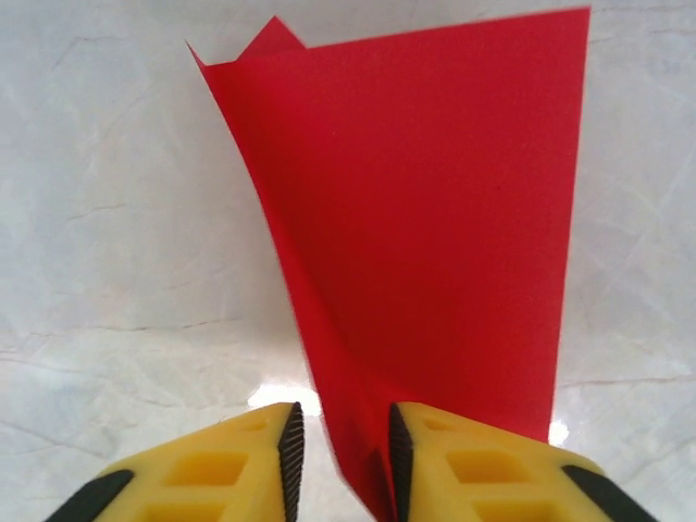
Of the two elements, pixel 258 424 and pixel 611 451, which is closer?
pixel 258 424

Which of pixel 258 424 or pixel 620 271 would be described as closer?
pixel 258 424

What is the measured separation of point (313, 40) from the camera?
103 mm

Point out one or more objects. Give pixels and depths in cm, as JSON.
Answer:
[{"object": "paper plane", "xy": [435, 219], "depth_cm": 10.7}]

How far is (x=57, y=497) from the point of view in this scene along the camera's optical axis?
13.4 cm

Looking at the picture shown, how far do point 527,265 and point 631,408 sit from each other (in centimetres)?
5.3

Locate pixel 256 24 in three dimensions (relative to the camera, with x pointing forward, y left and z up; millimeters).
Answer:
(103, 21, 58)

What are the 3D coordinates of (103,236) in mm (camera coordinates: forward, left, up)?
(116, 65, 7)

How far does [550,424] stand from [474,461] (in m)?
0.064

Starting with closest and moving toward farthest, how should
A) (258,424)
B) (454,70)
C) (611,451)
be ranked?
1. (258,424)
2. (454,70)
3. (611,451)

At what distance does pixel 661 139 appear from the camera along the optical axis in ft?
0.339

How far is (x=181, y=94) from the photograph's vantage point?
107 millimetres

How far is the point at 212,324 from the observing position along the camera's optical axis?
0.391 ft

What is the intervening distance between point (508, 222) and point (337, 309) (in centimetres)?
4.9

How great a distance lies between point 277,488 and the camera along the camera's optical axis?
0.070m

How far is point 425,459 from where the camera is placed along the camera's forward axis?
65 millimetres

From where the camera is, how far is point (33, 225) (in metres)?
0.116

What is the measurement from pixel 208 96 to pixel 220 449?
8.3 cm
